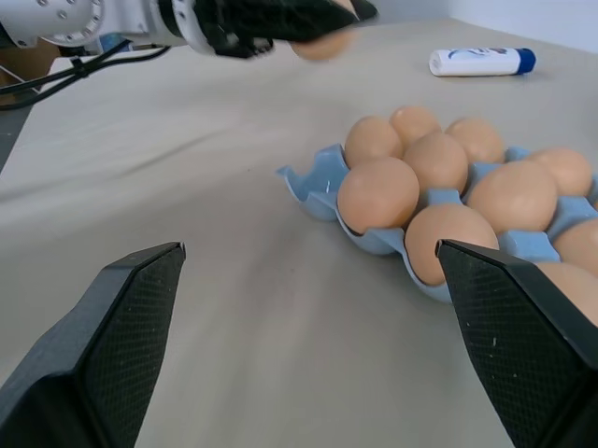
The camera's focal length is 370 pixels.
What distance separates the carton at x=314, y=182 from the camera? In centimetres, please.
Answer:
Somewhere near 25.6 cm.
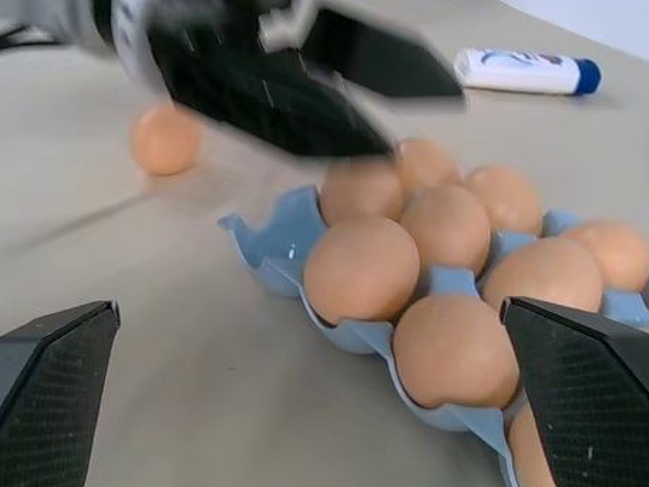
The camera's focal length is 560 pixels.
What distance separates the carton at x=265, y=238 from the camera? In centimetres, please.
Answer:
Somewhere near 26.2 cm.
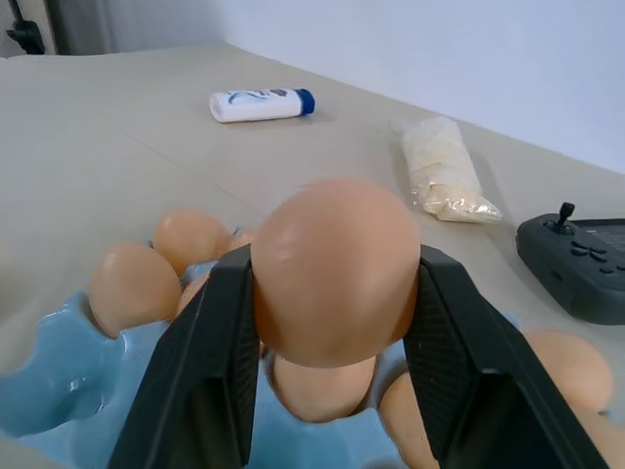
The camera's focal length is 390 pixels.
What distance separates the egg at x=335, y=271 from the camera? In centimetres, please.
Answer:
Somewhere near 7.2 cm.
